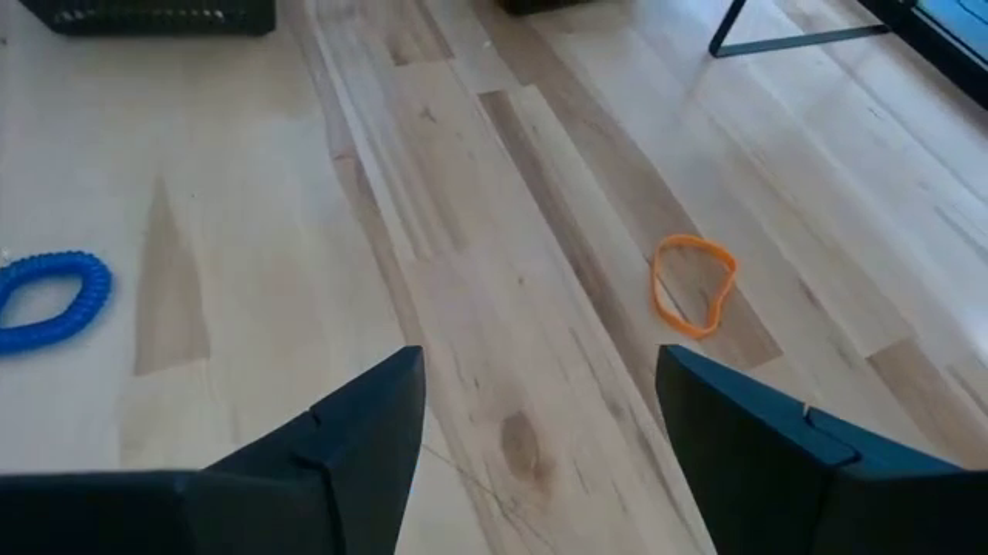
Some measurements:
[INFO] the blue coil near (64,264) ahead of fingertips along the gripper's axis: 121 mm.
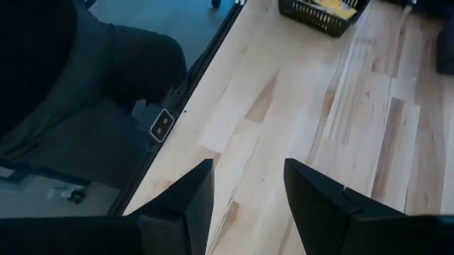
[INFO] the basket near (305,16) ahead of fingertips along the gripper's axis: 383 mm.
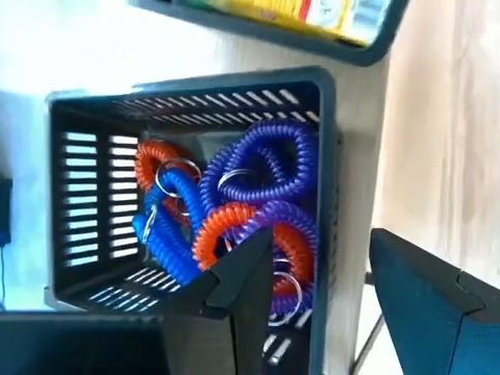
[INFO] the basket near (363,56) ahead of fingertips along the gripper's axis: 60 mm.
